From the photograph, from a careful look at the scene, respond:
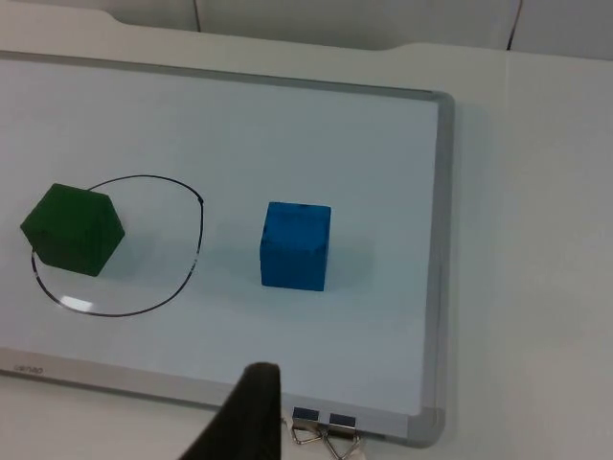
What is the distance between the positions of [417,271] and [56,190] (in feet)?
0.991

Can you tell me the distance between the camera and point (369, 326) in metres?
0.450

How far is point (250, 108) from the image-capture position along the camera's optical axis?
0.630m

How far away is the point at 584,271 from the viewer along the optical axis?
19.22 inches

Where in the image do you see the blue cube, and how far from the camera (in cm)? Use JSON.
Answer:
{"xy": [294, 245], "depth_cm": 43.5}

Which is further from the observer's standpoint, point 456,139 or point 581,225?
point 456,139

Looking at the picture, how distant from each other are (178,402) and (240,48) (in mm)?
468

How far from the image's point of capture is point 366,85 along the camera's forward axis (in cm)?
65.3

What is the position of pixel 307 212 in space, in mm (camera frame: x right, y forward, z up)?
(2, 456, 27)

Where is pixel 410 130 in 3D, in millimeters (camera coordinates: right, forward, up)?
(108, 603, 119)

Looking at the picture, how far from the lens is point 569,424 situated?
402mm

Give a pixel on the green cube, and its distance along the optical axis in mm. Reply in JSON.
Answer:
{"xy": [73, 230], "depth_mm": 448}

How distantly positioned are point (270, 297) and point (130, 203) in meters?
0.170

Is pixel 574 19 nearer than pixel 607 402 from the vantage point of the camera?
No

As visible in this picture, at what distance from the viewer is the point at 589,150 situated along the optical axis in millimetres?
588

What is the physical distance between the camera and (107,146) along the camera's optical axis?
0.592 m

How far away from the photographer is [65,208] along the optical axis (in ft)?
1.519

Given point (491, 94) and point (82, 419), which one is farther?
point (491, 94)

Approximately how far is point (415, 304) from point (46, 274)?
11.90 inches
